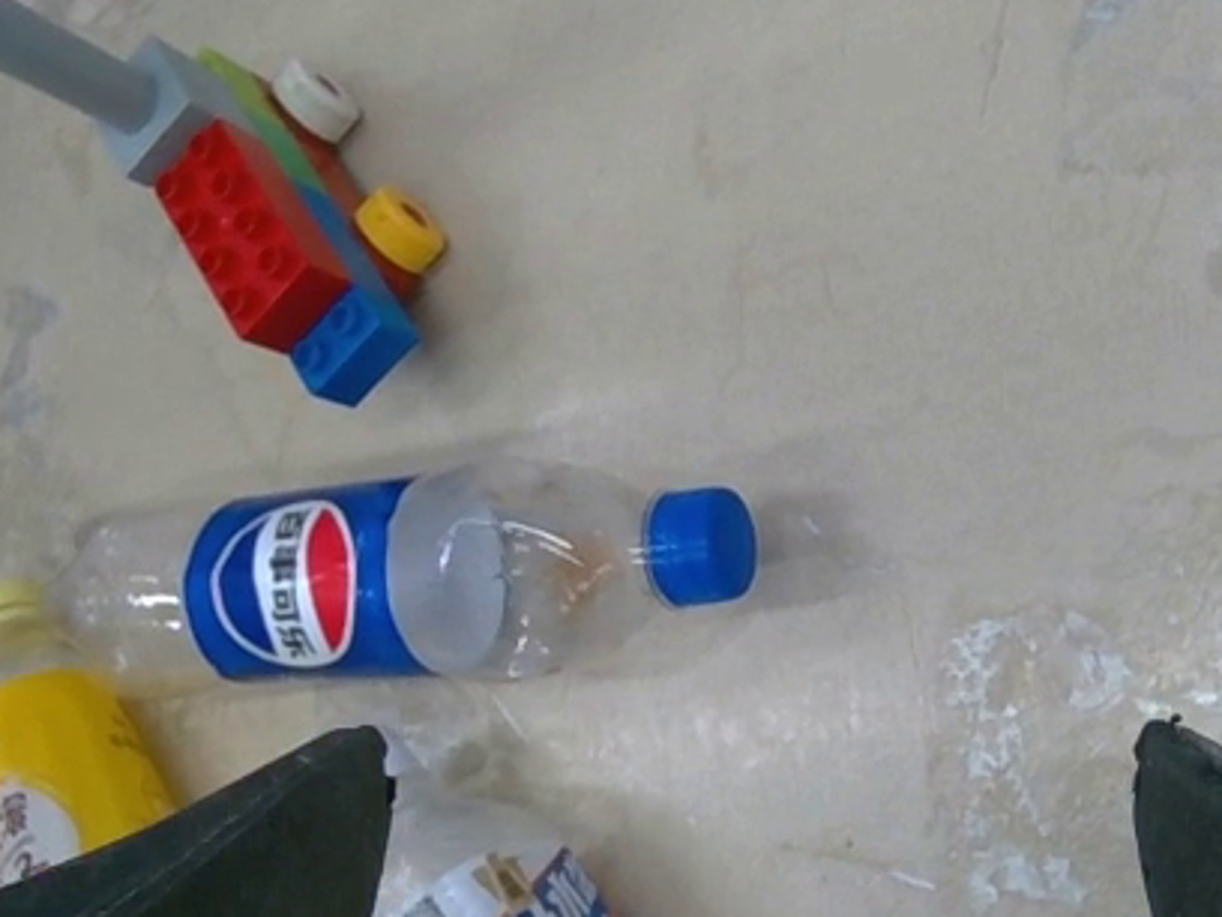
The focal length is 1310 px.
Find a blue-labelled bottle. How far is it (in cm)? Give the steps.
Position in the image: (480, 570)
Edges: (401, 482), (411, 673)
Apparent size = √((411 − 401)² + (673 − 482)²) = 191 px
Real size ≈ 5.3 cm
Distance = focal length × real size ÷ apparent size = 1310 × 5.3 ÷ 191 = 36.4 cm
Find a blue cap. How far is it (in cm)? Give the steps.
Position in the image: (699, 531)
Edges: (700, 489), (700, 603)
Apparent size = 603 − 489 = 114 px
Real size ≈ 2.9 cm
Distance = focal length × real size ÷ apparent size = 1310 × 2.9 ÷ 114 = 33.3 cm
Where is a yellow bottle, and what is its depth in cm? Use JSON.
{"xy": [64, 789], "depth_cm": 41.3}
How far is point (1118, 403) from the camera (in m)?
0.330
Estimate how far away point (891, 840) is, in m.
0.346
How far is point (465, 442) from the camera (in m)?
0.415
